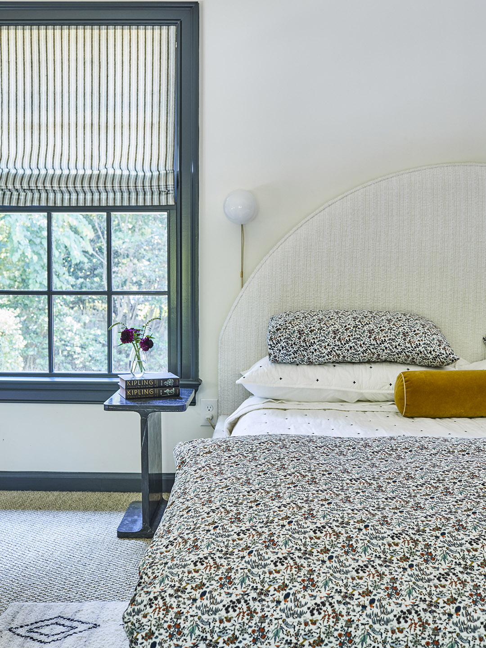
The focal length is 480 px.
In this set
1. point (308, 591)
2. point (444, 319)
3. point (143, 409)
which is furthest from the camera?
point (444, 319)

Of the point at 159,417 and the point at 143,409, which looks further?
the point at 159,417

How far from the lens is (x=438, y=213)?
2404mm

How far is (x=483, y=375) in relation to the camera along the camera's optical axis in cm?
185

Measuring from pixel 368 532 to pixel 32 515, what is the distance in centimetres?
200

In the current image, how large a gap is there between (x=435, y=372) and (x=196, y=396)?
4.01ft

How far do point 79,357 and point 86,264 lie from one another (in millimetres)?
513

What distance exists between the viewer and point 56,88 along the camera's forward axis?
2.47 meters

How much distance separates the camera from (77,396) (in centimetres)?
253

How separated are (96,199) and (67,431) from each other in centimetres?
124

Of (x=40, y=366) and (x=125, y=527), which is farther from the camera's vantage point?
(x=40, y=366)

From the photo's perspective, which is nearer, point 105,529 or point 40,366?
point 105,529

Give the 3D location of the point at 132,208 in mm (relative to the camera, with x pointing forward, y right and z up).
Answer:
(2557, -588, 614)

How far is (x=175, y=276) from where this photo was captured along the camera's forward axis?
2555mm

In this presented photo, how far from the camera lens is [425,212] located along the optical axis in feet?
7.89

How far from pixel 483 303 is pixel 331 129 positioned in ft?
3.84

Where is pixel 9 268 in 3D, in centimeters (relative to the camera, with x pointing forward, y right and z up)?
(263, -128, 30)

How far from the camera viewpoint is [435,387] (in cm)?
180

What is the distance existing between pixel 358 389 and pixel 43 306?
1.74 m

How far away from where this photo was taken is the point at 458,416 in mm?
1833

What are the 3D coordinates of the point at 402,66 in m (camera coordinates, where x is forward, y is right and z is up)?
(2.43, 0.80, 1.30)

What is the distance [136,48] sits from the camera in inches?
96.5

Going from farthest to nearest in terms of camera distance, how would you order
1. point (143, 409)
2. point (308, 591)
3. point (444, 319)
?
point (444, 319)
point (143, 409)
point (308, 591)
